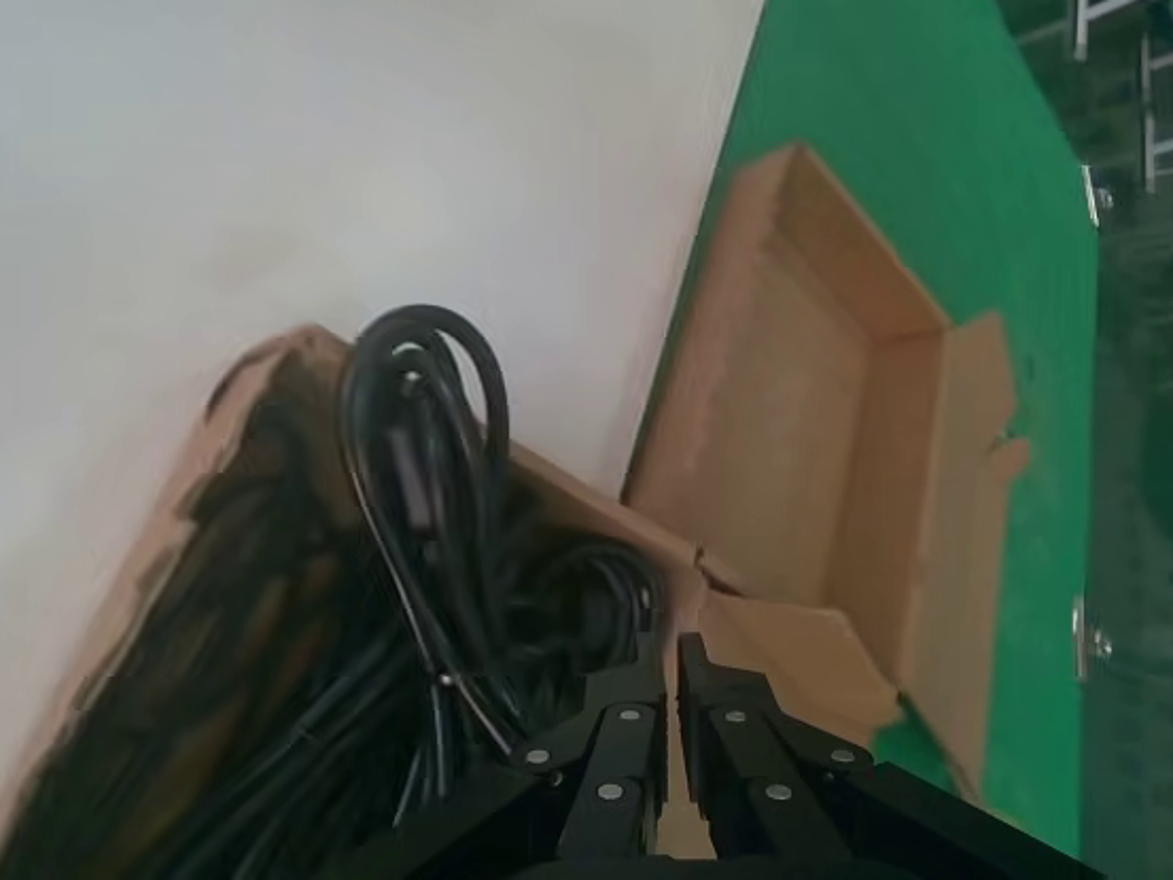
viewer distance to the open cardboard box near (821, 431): 510 mm
